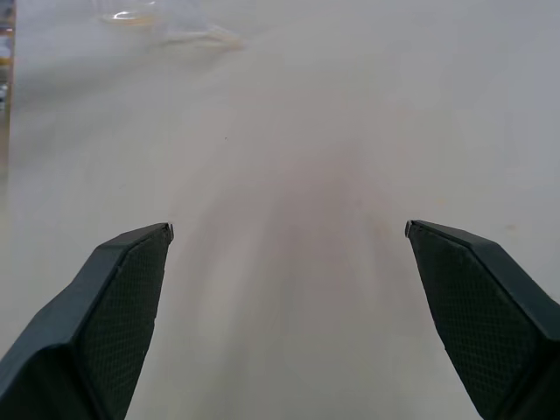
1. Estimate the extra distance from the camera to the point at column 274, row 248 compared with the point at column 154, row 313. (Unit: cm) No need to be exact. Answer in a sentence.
The point at column 274, row 248 is more remote from the camera than the point at column 154, row 313 by 6cm.
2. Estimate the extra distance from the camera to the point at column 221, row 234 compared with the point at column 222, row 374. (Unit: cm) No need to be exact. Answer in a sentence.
The point at column 221, row 234 is more remote from the camera than the point at column 222, row 374 by 4cm.
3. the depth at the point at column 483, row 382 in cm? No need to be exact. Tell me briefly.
The point at column 483, row 382 sits 7cm from the camera.
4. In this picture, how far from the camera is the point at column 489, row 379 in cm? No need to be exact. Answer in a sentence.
The point at column 489, row 379 is at a depth of 6cm.
